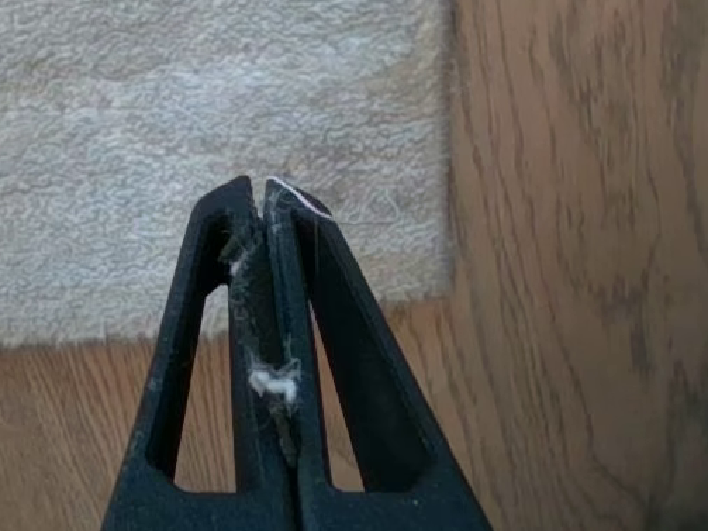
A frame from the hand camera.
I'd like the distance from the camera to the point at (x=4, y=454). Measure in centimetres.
50.5 cm
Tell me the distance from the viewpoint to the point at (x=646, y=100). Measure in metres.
0.449 m
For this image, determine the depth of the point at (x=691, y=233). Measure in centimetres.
47.5 cm
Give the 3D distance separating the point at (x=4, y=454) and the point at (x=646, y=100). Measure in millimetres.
383 mm
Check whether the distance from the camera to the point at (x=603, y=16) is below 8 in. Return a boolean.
false
